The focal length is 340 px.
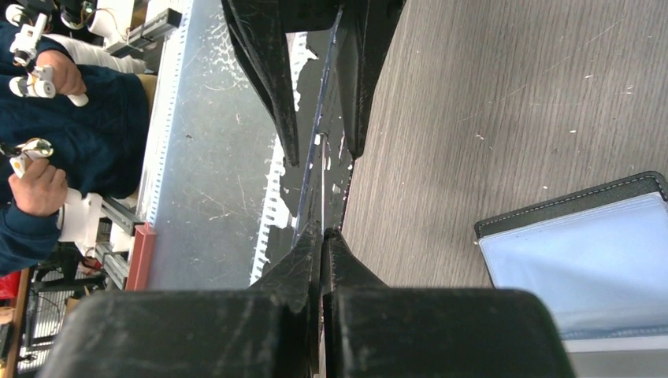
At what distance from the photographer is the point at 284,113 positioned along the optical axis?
166mm

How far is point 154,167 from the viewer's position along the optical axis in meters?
0.680

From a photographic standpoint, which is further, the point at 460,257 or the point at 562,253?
the point at 460,257

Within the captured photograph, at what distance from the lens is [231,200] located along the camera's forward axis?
1.547 feet

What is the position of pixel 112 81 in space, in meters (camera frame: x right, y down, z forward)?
(-0.584, -0.300, 0.905)

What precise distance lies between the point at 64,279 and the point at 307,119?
331.5 cm

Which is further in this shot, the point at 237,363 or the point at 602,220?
the point at 602,220

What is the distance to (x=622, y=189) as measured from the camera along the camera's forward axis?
0.630ft

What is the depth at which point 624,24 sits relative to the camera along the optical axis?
0.201 metres

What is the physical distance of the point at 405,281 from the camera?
283 millimetres

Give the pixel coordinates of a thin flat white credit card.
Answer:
(321, 157)

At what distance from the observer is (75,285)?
2.784 m

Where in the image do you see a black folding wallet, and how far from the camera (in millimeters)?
(583, 268), 192 millimeters

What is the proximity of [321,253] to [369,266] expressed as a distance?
8.17 inches

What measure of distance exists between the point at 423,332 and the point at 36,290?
3567mm

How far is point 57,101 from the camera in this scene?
2.717ft

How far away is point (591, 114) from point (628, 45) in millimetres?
42

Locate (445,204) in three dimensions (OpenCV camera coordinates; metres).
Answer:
(0.090, 0.009, 0.266)

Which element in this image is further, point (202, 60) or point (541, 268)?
point (202, 60)
